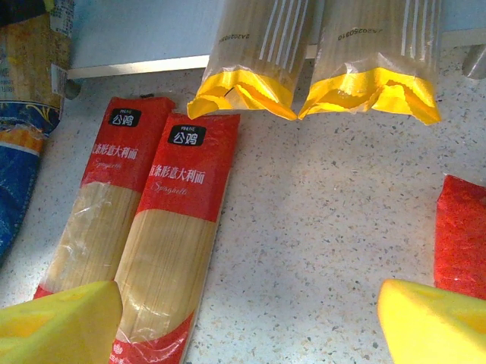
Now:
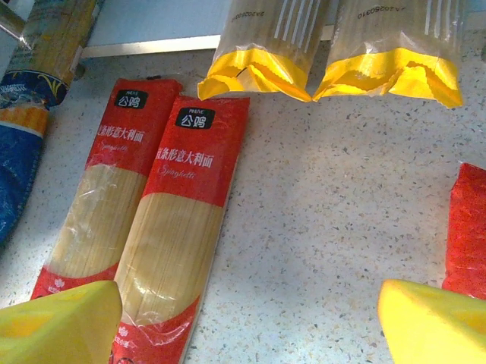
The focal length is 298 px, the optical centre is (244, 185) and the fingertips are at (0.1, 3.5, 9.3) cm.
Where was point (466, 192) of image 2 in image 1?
[451, 203]
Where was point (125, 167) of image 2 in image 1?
[120, 185]
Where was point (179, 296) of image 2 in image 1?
[173, 312]
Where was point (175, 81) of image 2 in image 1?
[167, 99]
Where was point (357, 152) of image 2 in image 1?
[345, 166]
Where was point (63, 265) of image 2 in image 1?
[58, 283]
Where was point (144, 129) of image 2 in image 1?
[138, 146]
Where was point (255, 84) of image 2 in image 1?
[243, 102]
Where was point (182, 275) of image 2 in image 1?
[176, 290]
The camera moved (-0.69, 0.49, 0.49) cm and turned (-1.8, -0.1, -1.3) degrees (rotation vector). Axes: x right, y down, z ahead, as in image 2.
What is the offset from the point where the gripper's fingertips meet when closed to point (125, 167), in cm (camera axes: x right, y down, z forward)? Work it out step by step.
Same point in image 1: (120, 185)
Lens distortion: small
Without the rotation = (120, 185) rotated by (1.8, 0.1, 1.3) degrees = (121, 173)
Parallax in y = 173 − 167 = 6 px, too small to triangulate
Depth ≈ 28.7 cm
Right of the camera = (x − centre x) × depth ÷ focal length = (125 − 244) × 28.7 ÷ 298 = -11.5 cm
Down from the camera = (y − centre y) × depth ÷ focal length = (167 − 185) × 28.7 ÷ 298 = -1.7 cm
Offset = (right, down, depth) − fingertips = (-11.5, -1.7, 28.7) − (0.1, 3.5, 9.3) = (-11.6, -5.2, 19.4) cm
Between the fingers? no
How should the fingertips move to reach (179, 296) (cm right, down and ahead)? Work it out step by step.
Same point in image 1: (173, 312)
Lens distortion: small
Without the rotation = (173, 312) rotated by (1.8, 0.1, 1.3) degrees = (172, 299)
Parallax in x = 172 − 179 = -7 px, too small to triangulate
Depth ≈ 23.8 cm
Right of the camera = (x − centre x) × depth ÷ focal length = (179 − 244) × 23.8 ÷ 298 = -5.2 cm
Down from the camera = (y − centre y) × depth ÷ focal length = (296 − 185) × 23.8 ÷ 298 = 8.9 cm
Offset = (right, down, depth) − fingertips = (-5.2, 8.9, 23.8) − (0.1, 3.5, 9.3) = (-5.3, 5.4, 14.5) cm
Between the fingers? no
